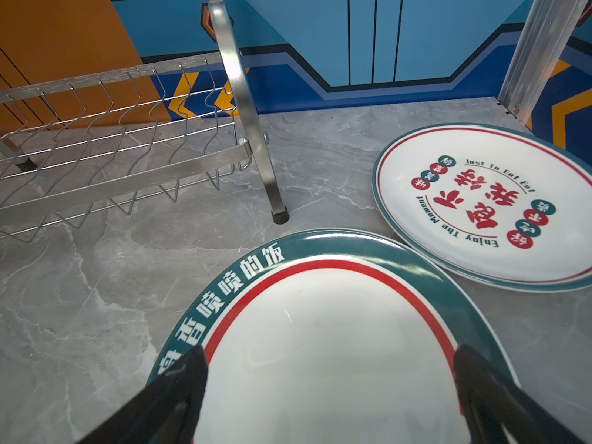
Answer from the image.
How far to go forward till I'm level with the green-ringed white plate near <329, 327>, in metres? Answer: 0.059
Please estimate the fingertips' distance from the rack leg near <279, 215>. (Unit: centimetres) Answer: 15.9
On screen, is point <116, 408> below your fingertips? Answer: yes
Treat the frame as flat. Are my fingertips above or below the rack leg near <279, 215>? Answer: below
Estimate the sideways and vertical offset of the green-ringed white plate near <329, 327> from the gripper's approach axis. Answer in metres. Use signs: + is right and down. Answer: 0.001, 0.054
